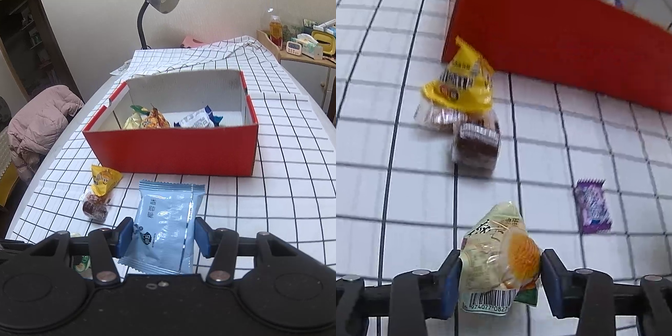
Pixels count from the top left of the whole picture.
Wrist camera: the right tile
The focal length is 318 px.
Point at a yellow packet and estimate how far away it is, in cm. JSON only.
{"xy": [463, 81], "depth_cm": 22.7}
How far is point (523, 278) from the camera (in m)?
0.137
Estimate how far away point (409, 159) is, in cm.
21.9
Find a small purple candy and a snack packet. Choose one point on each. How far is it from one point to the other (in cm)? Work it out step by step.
Small purple candy: pixel (592, 205), depth ≈ 23.9 cm
Snack packet: pixel (501, 256), depth ≈ 13.6 cm
Offset across the image ≈ 7.2 cm
Depth offset = 23.9 - 13.6 = 10.3 cm
Straight-line distance = sqrt(offset across the image^2 + depth offset^2) = sqrt(7.2^2 + 10.3^2) = 12.6 cm
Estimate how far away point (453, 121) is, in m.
0.227
